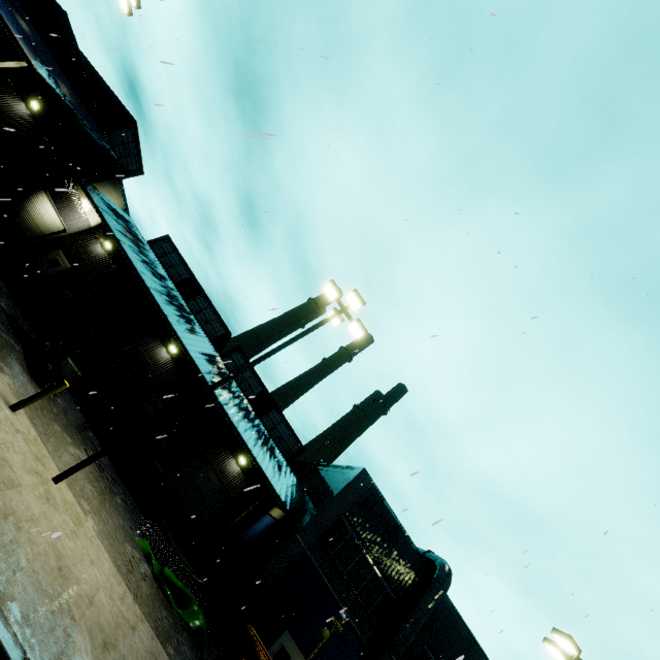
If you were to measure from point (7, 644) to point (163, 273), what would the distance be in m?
24.0

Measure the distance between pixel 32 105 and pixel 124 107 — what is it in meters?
5.06

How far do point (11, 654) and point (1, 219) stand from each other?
25.2m

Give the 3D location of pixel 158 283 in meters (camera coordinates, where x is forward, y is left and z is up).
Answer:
(21.80, 11.34, 3.10)

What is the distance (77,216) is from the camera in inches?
905

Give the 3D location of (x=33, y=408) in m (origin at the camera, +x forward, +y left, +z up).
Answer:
(10.05, 9.03, -2.40)

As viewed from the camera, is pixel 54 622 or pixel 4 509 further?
pixel 4 509

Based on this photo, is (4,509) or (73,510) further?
(73,510)

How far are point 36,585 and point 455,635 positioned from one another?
21.9 metres

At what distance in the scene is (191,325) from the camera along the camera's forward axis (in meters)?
23.2

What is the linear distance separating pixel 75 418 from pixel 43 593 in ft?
37.0

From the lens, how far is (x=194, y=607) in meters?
12.3

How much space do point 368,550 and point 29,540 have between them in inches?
655

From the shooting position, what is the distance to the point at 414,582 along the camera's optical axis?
725 inches

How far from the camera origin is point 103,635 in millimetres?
6082

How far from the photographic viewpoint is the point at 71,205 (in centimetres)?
2194

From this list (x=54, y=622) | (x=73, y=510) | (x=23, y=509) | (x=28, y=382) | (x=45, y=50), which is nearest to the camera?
(x=54, y=622)

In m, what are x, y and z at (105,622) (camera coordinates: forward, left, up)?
(6.43, 4.37, -5.69)

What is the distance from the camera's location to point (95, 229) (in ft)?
81.2

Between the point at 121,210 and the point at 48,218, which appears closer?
the point at 48,218

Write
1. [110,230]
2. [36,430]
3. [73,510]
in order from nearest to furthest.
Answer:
[73,510] < [36,430] < [110,230]

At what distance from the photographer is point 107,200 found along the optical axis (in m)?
22.6

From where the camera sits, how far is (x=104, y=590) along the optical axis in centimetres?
716
